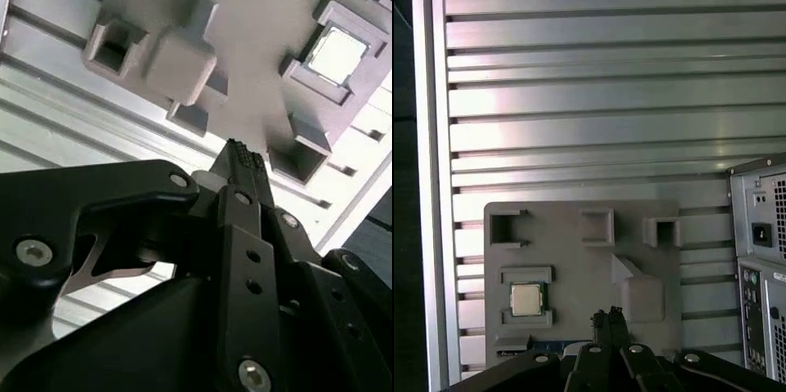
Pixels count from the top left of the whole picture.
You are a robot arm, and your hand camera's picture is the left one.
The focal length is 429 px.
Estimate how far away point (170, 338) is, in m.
0.072
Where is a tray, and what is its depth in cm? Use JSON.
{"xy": [262, 3], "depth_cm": 31.1}
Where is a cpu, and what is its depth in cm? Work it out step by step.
Location: (338, 53)
Opposite edges: (315, 42), (355, 67)
Span in the image = √((355 - 315)² + (67 - 42)²) = 47 px
True span ≈ 3.5 cm
Depth = focal length · true span / span in the image = 429 · 3.5 / 47 = 31.9 cm
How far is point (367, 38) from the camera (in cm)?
31.1
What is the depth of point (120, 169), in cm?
10.7
